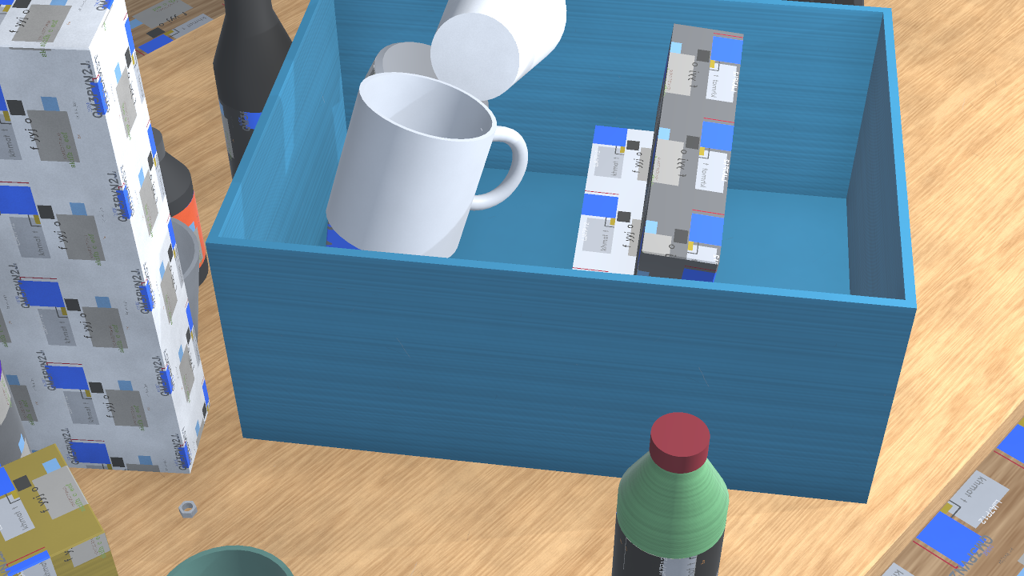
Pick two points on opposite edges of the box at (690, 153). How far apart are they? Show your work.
True size ~ 4.8 cm
Opposite edges: (651, 148), (730, 159)
Apparent size = sqrt((730 - 651)**2 + (159 - 148)**2) = 80 px
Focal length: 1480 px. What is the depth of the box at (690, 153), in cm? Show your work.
Depth = focal length * true size / apparent size = 1480 * 4.8 / 80 = 88.8 cm
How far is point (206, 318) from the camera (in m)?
1.05
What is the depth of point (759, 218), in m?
1.12
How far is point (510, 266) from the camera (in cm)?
83.4
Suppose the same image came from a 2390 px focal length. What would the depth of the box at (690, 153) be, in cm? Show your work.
Depth = focal length * true size / apparent size = 2390 * 4.8 / 80 = 143.4 cm
